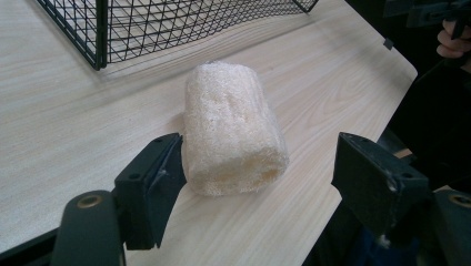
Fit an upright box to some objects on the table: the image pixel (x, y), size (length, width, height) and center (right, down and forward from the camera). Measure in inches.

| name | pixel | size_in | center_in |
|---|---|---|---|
| beige loofah sponge | [233, 143] | [3.0, 2.2, 2.6] | [-0.3, -0.1, 6.5] |

